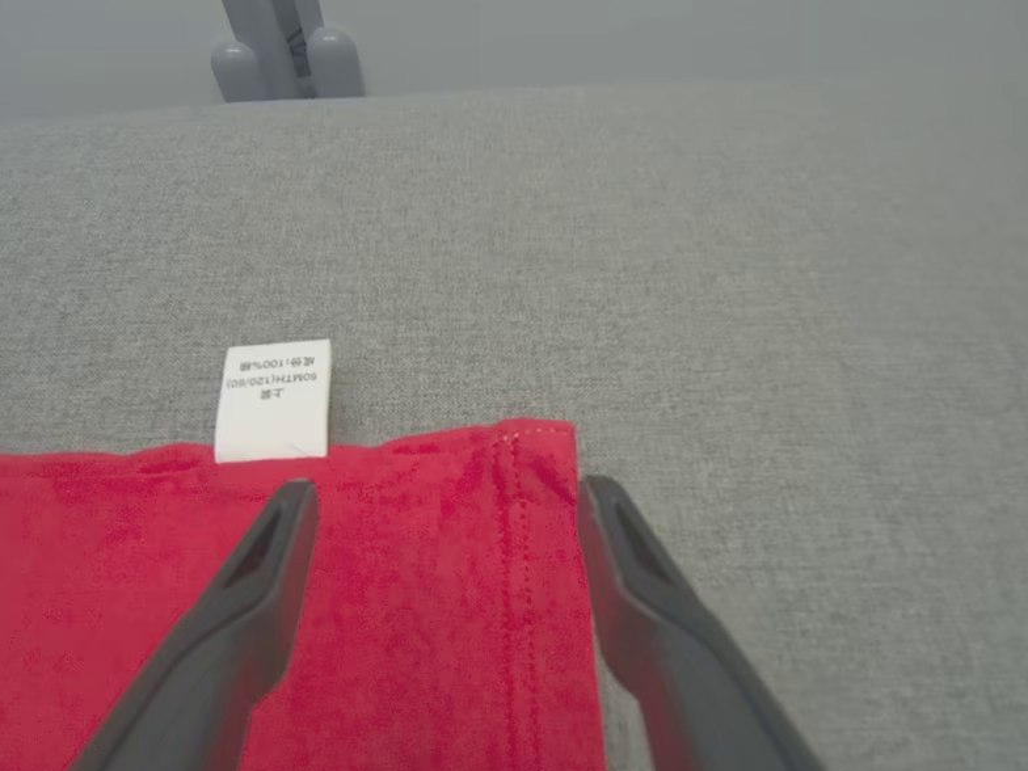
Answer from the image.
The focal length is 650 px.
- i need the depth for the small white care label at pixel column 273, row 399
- The depth is 14.8 centimeters.
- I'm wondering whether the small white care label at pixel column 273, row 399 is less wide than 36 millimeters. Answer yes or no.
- yes
